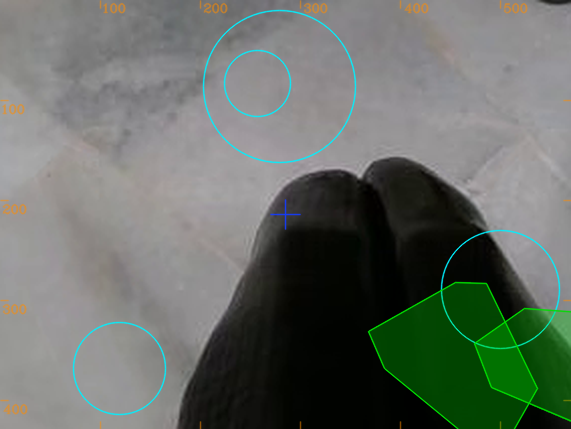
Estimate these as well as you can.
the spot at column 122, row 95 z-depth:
67.0 centimetres
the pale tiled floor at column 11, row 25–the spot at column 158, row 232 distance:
21.4 centimetres
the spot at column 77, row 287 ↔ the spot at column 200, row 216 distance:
14.4 centimetres
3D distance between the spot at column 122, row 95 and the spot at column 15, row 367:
31.6 centimetres
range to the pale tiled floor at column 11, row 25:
65.7 centimetres
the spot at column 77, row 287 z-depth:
76.1 centimetres
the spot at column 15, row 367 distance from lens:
81.6 centimetres
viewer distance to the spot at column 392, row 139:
65.6 centimetres
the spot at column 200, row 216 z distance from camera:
70.9 centimetres
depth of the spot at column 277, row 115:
66.0 centimetres
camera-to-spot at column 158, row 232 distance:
72.2 centimetres
